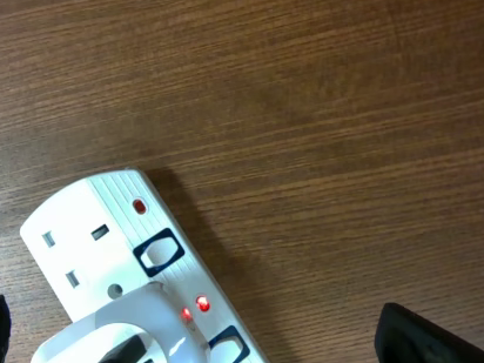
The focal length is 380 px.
From the tips of the fingers, how far is it to the red light located at (x=203, y=304) (cm)? A rough figure will do. Number only.
8

